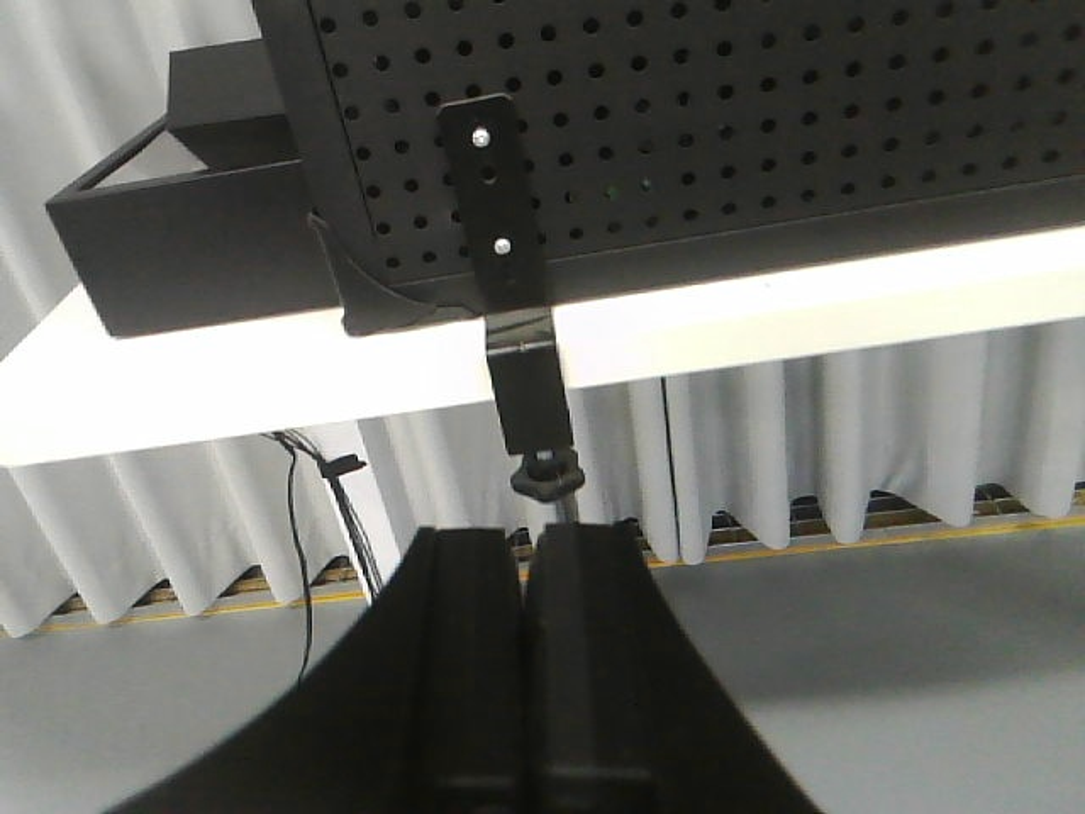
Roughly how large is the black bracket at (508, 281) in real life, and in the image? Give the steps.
Physical span ≈ 18.3 cm
Opposite edges: (474, 100), (550, 500)
Span in the image = √((550 − 474)² + (500 − 100)²) = 407 px
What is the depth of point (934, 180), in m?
0.35
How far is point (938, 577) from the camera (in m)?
1.28
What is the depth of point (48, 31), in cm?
100.9
